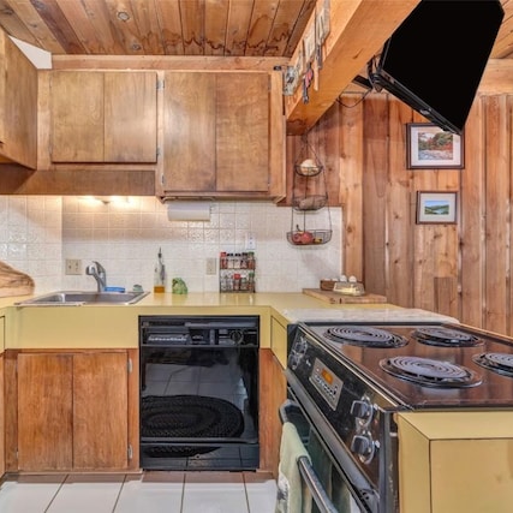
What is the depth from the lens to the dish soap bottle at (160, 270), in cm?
253.7
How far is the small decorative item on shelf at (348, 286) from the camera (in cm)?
215.2
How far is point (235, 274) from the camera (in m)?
2.537
